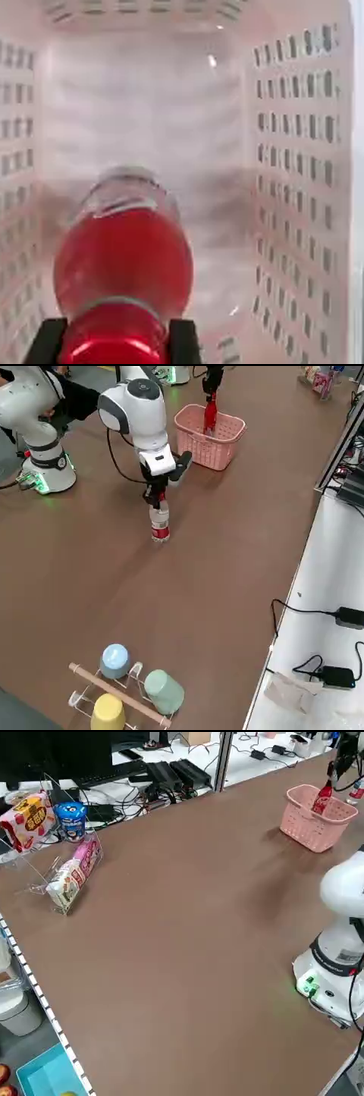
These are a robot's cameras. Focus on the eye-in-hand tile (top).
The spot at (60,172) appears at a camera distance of 41 cm.
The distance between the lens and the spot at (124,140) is 41 cm.
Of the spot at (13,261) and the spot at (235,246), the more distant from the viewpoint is the spot at (235,246).
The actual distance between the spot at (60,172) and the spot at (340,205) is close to 21 cm.
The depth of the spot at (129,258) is 18 cm.
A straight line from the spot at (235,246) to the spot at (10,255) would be 17 cm long.
